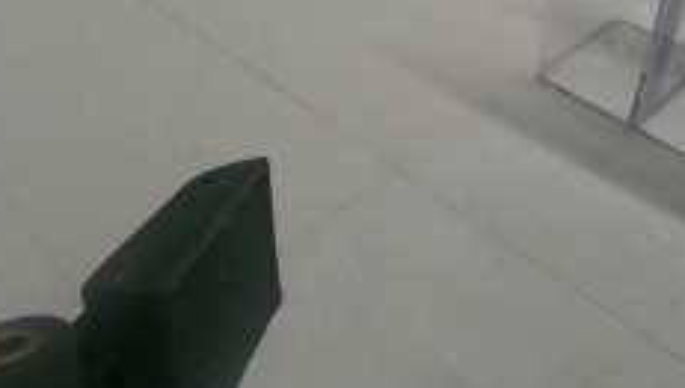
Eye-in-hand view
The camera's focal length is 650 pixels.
From the lens, point [603, 309] is about 16.7 cm away.
A string stretched from point [244, 217] to point [179, 208] would measure 0.8 cm.
Point [523, 205] is at a depth of 19.4 cm.
